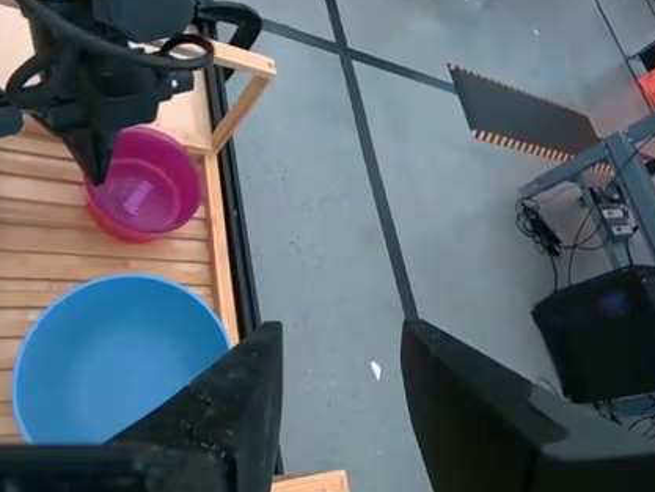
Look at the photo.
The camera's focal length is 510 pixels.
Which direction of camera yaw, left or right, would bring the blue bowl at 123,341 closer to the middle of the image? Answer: left
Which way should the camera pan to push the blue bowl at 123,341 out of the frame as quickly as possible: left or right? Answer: right
